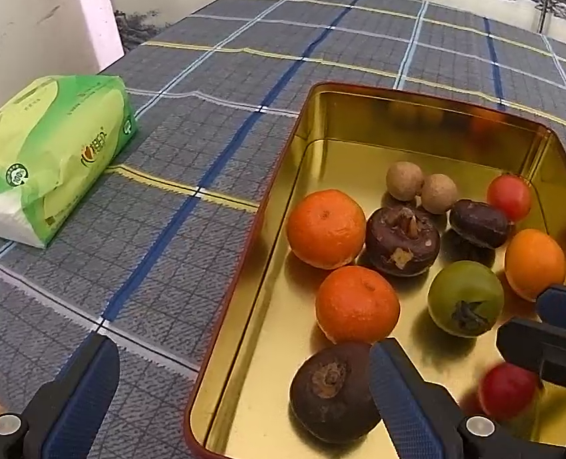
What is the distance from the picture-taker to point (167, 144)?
0.299 m

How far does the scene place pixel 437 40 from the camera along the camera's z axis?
452mm

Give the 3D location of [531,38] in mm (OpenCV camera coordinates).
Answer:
(389, -290, 497)

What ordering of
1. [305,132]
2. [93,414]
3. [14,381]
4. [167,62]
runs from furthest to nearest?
[167,62], [305,132], [14,381], [93,414]

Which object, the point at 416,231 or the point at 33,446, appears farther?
the point at 416,231

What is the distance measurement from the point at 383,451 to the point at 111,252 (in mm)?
184

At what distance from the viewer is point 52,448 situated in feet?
0.204

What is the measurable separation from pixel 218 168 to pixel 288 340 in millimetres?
138

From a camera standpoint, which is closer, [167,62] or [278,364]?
[278,364]

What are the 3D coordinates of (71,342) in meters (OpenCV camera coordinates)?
(-0.109, 0.059, 0.188)

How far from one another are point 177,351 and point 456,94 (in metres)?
0.330

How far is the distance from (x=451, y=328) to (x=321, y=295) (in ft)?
0.209

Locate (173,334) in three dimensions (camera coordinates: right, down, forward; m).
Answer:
(-0.054, 0.052, 0.194)

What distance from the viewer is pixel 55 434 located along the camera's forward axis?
65 mm

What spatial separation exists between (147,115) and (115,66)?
0.131 metres

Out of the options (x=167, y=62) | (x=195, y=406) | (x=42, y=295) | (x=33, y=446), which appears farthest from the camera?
(x=167, y=62)

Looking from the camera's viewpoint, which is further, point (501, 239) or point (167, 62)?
point (167, 62)

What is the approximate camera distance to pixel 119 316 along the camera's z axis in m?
0.200

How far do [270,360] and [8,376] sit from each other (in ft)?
0.467

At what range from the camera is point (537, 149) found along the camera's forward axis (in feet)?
0.808

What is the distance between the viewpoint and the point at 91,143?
245 mm

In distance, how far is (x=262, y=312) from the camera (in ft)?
0.662

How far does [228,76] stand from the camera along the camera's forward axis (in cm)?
37.3
